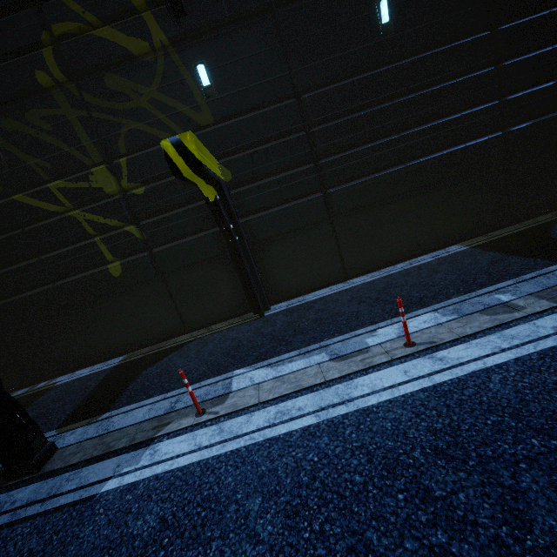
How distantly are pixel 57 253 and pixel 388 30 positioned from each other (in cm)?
1214

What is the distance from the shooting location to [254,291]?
346 inches

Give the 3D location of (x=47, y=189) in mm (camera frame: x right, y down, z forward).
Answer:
(-6968, -2690, 8398)

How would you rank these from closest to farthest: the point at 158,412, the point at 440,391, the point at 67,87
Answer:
the point at 440,391 → the point at 158,412 → the point at 67,87

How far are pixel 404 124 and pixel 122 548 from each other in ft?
36.4

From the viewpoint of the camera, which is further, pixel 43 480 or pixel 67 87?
pixel 67 87

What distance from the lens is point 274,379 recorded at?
559cm

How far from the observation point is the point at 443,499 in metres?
2.73

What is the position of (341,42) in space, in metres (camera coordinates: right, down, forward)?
(1.84, -6.90, 8.13)

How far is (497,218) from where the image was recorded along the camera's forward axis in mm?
9641

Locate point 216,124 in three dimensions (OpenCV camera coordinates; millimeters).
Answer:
(-1931, -4766, 8641)

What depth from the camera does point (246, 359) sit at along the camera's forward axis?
669cm

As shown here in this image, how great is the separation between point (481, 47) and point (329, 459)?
1152cm

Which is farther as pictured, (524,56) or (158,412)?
(524,56)

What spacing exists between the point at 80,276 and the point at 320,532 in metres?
9.68

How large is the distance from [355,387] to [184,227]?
697 cm

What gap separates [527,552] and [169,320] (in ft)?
31.5

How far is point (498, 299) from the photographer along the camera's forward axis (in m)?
5.67

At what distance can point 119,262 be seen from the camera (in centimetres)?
906

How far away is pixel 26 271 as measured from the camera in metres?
8.92

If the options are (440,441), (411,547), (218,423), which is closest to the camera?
(411,547)

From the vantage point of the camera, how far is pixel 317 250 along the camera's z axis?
953 cm

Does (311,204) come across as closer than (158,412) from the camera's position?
No
